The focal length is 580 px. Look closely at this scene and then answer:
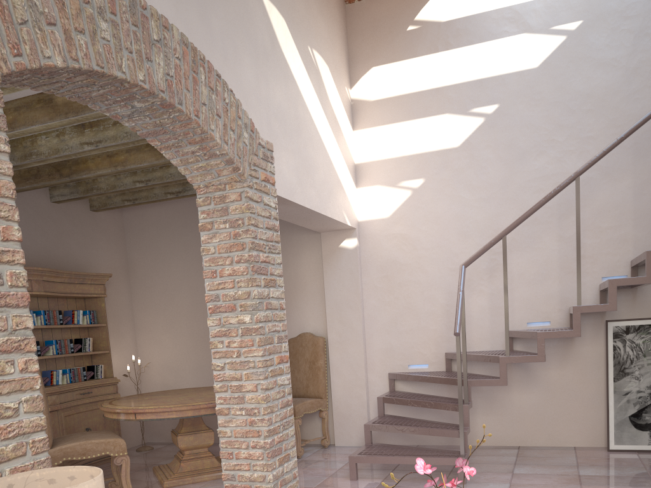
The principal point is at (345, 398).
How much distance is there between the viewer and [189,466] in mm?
5150

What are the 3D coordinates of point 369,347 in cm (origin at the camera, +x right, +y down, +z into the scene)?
(26, -53, 600)

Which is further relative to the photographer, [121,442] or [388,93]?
[388,93]

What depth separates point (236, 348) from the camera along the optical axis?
390 cm

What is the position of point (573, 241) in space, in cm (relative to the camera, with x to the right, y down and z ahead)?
(207, -141, 522)

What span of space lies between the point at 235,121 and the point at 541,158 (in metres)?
2.99

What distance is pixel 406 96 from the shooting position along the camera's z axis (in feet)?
18.1

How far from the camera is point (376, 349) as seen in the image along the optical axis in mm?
5986

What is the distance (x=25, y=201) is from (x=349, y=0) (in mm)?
3664

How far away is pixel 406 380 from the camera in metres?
5.92

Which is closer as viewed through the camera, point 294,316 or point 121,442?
point 121,442

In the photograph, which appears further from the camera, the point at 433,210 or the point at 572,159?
the point at 433,210

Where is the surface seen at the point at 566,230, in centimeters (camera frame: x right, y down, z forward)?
(201, -152, 522)

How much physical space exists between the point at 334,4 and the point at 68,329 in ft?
13.3

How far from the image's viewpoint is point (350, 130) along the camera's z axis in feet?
18.6

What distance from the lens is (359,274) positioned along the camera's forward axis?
585cm

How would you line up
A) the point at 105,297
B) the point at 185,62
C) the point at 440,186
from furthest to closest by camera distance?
1. the point at 105,297
2. the point at 440,186
3. the point at 185,62

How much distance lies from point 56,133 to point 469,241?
3611mm

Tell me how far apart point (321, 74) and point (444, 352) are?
2741mm

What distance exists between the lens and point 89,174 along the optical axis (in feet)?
16.3

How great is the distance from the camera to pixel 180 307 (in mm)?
6712

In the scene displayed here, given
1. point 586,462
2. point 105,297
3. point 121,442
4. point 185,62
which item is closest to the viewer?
point 185,62

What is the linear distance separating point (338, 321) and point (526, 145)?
239cm
